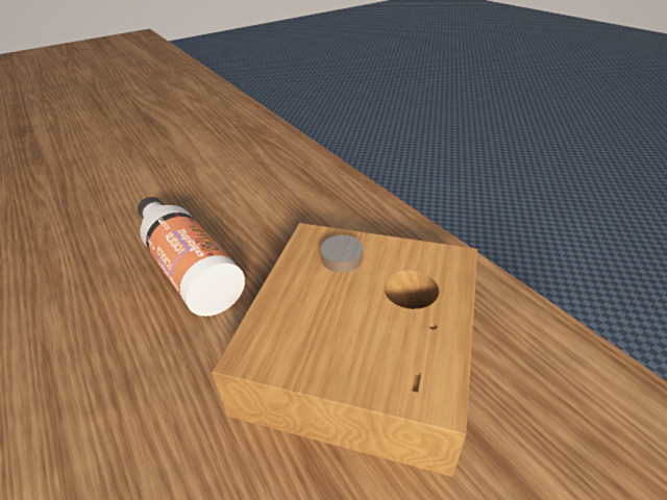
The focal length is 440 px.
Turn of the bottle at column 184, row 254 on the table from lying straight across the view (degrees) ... 53
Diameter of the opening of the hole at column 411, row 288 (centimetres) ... 5
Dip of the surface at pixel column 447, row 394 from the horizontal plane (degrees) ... 0
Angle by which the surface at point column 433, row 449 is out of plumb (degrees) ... 0
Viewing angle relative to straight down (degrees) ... 50
